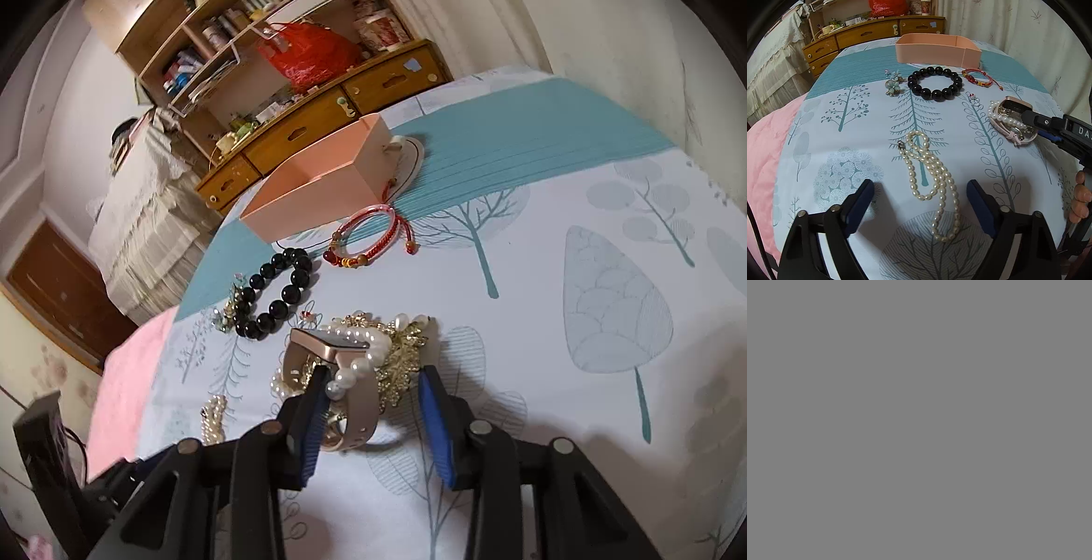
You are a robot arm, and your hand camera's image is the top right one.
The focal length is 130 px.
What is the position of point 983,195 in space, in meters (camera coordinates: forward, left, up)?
(0.086, -0.049, -0.037)

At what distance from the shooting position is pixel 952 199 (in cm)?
11.2

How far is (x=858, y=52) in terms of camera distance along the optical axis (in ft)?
1.013

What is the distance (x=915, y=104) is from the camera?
0.173 m

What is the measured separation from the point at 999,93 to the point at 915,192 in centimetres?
21.6

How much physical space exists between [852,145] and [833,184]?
0.165 ft

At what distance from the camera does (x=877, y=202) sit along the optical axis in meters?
0.111

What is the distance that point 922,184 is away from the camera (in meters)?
0.120

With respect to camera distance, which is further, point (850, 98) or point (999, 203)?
point (850, 98)

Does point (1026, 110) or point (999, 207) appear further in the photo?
point (1026, 110)

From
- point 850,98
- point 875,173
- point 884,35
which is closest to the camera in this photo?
point 875,173

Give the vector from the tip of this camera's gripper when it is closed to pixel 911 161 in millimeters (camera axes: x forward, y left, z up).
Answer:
(2, 7, 20)

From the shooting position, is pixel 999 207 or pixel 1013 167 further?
pixel 1013 167

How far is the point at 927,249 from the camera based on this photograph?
8.9 cm

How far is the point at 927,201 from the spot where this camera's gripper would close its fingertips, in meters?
0.025

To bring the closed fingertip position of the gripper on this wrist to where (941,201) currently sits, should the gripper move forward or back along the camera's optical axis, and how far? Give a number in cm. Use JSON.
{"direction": "back", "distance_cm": 1.9}

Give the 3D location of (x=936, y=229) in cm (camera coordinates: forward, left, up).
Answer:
(9.9, -1.6, -7.3)

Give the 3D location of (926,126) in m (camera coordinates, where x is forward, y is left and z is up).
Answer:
(0.153, -0.009, 0.022)

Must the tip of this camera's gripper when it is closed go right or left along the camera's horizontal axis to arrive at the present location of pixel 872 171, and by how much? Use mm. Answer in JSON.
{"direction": "left", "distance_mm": 46}

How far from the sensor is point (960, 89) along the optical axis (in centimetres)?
19.1

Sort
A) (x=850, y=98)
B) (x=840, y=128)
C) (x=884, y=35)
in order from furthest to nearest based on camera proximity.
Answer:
1. (x=884, y=35)
2. (x=850, y=98)
3. (x=840, y=128)

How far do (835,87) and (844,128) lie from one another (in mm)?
130

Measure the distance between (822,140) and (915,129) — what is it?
12.9 cm

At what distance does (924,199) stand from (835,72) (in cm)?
34.7

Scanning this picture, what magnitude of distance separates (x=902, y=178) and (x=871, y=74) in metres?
0.213

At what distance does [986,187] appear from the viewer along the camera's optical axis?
117 mm
